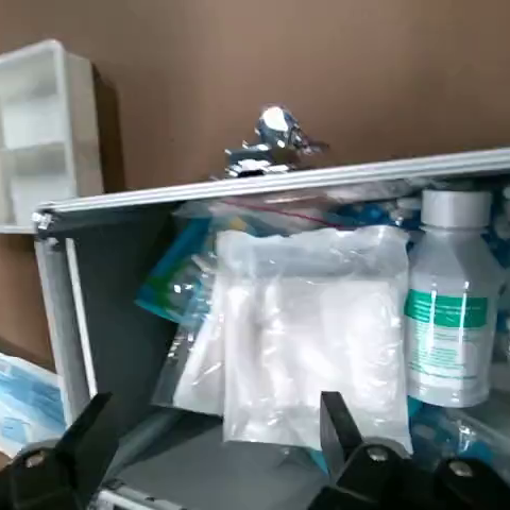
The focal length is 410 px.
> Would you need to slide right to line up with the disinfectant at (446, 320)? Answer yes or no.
Yes
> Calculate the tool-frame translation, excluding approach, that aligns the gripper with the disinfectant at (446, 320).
Right by 0.099 m, then up by 0.023 m.
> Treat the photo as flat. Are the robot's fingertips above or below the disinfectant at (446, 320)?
Below.
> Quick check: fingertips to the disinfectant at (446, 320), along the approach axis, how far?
Roughly 0.030 m.
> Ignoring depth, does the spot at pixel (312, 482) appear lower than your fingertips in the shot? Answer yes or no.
Yes.
